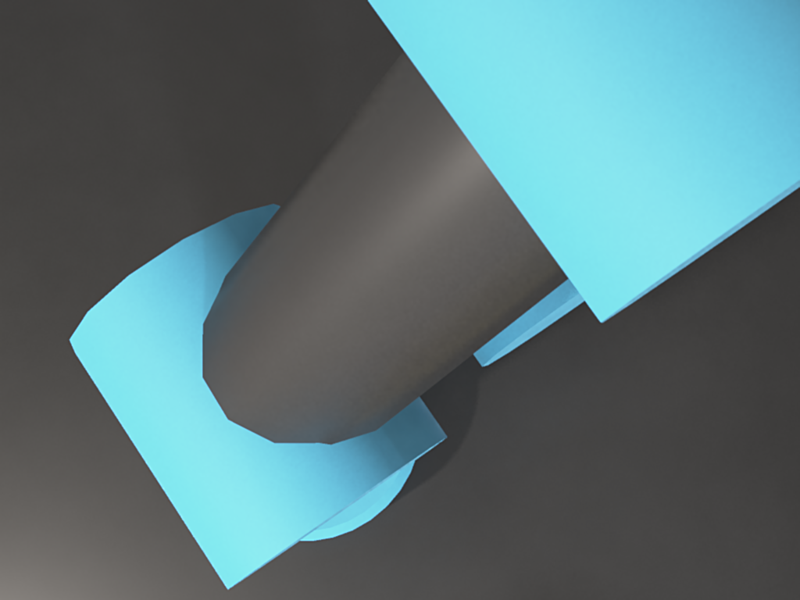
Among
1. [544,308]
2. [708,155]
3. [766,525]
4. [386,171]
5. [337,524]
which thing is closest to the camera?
[708,155]

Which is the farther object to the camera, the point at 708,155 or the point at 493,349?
the point at 493,349

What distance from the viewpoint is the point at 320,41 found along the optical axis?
1.735 feet

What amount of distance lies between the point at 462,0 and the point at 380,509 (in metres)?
0.32

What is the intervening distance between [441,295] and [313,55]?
12.84 inches

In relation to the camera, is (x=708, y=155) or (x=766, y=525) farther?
(x=766, y=525)

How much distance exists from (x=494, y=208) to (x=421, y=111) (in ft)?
0.07

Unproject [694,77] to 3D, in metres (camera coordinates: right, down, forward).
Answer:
(0.043, -0.032, 0.163)

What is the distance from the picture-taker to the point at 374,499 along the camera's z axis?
46.1cm

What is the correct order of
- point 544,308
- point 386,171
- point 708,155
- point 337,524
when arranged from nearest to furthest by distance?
point 708,155, point 386,171, point 544,308, point 337,524

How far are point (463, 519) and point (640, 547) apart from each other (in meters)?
0.08

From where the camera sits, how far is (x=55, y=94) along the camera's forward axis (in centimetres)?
52.5

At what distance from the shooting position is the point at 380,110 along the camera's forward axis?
220 millimetres

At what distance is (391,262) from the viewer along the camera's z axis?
225mm

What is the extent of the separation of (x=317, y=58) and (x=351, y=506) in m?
0.21

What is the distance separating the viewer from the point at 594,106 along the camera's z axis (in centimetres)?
17.0

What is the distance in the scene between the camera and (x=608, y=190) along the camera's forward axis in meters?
0.17

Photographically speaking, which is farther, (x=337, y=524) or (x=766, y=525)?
(x=766, y=525)

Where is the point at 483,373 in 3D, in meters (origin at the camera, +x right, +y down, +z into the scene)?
(0.038, 0.033, 0.504)

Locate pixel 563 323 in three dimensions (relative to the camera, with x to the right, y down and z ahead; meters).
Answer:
(0.074, 0.010, 0.507)

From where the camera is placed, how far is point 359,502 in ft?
1.51

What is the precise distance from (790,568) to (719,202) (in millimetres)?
373

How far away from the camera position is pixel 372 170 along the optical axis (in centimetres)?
22.1
